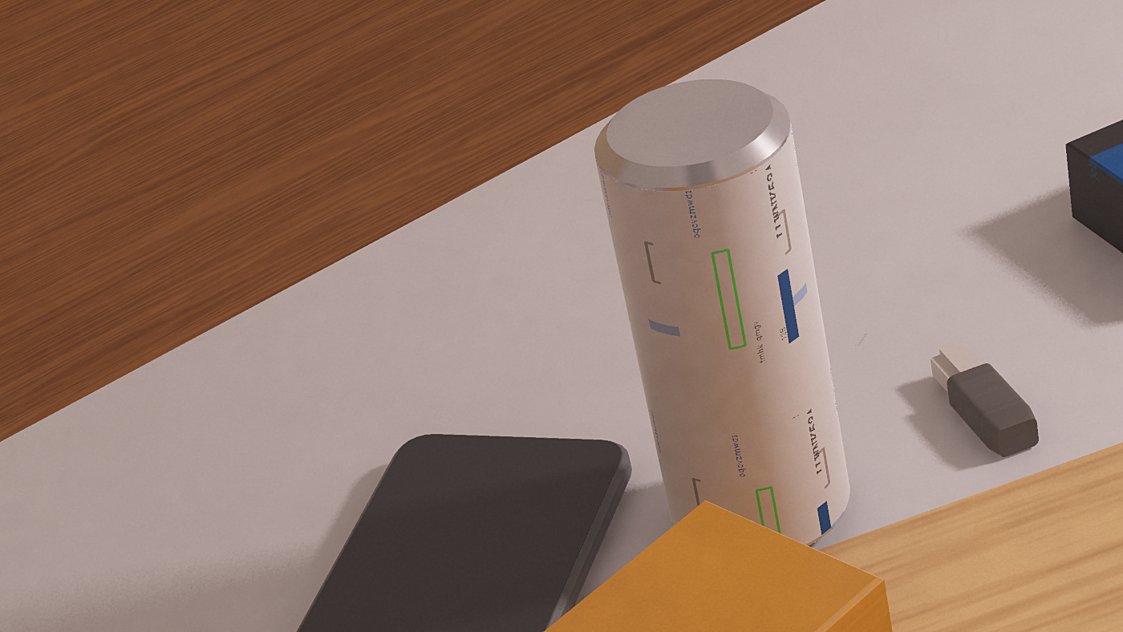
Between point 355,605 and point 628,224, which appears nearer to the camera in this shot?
point 628,224

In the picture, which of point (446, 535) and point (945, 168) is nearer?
point (446, 535)

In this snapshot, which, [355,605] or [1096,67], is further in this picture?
[1096,67]

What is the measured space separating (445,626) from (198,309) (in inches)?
70.54

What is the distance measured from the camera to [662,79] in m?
2.712

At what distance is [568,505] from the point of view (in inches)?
30.80

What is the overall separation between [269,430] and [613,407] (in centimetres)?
11.5

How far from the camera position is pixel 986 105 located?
37.29 inches

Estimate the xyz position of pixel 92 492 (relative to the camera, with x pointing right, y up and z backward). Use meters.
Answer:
(-0.151, -0.057, -0.851)

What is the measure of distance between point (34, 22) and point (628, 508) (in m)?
2.443

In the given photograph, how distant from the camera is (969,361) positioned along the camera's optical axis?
0.801 m

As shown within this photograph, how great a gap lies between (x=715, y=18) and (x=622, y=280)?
82.93 inches

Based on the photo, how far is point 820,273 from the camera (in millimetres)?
878

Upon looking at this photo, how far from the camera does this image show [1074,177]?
86.3 cm

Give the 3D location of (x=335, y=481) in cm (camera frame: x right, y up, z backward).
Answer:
(-7.1, -5.2, -83.1)

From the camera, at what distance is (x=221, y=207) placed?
104.88 inches

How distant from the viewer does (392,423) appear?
0.852 m

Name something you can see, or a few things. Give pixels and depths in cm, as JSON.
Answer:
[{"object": "plug", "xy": [985, 401], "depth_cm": 78.2}]
